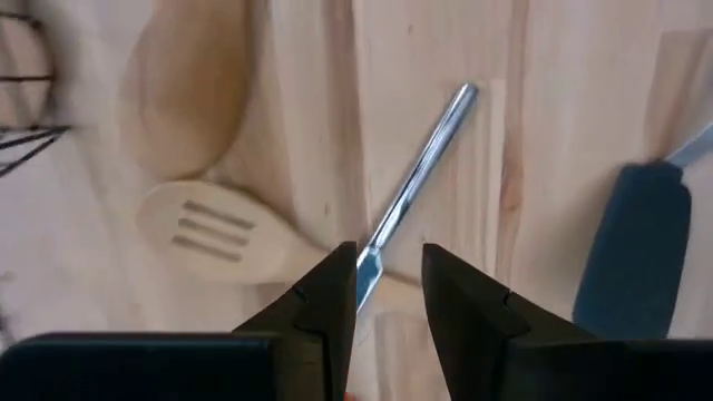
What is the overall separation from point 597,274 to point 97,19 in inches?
13.44

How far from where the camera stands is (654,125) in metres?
0.237

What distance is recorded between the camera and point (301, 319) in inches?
2.49

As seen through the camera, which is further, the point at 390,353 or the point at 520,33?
the point at 390,353

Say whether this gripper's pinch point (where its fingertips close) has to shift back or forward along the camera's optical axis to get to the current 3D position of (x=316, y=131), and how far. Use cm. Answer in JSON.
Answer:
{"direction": "forward", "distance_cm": 10.4}

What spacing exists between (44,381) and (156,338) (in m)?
0.011

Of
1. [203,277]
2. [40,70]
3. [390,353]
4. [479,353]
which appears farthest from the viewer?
[390,353]

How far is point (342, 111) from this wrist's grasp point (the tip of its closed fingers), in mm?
127

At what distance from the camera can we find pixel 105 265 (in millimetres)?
225

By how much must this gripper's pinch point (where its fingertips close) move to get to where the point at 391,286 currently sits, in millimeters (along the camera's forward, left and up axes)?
(142, -13, -39)

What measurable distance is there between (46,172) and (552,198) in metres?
0.313

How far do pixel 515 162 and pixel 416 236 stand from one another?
0.265 feet

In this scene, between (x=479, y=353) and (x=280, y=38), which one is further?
(x=280, y=38)

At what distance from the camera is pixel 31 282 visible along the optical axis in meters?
0.223

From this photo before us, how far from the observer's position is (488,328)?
0.064 m

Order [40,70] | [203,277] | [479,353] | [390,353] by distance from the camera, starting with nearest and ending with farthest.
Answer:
[479,353] → [40,70] → [203,277] → [390,353]

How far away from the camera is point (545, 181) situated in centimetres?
24.1

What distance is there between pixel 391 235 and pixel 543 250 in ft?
0.368

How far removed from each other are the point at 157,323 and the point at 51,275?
0.069 m

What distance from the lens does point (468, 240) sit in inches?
9.73

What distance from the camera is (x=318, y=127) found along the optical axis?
21.3cm

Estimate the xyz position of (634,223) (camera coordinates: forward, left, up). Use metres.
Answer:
(0.245, -0.189, -0.013)

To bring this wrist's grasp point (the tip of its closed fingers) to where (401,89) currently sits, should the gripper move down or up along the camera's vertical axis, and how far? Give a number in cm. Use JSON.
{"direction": "up", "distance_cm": 8.6}

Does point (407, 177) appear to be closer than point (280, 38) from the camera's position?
No

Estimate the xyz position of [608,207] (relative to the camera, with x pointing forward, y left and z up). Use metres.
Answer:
(0.245, -0.172, -0.003)

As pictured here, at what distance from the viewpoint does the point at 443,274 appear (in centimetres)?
8.5

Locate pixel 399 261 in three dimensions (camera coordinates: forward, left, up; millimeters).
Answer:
(246, -28, -39)
